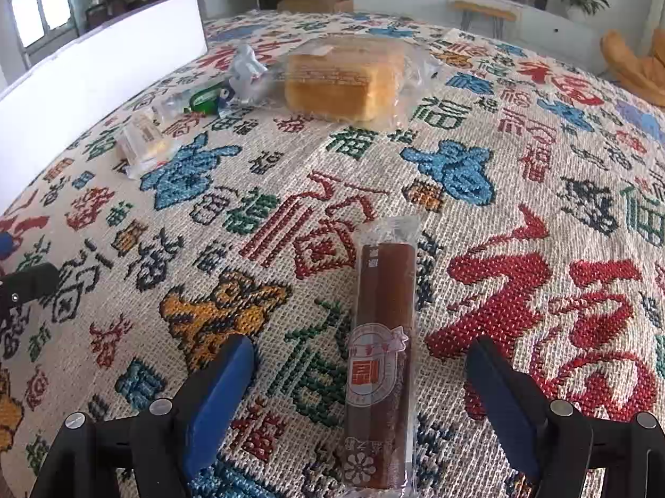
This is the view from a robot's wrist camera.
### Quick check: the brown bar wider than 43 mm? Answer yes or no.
no

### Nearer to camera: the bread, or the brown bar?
the brown bar

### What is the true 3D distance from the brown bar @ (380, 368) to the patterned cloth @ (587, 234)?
143 mm

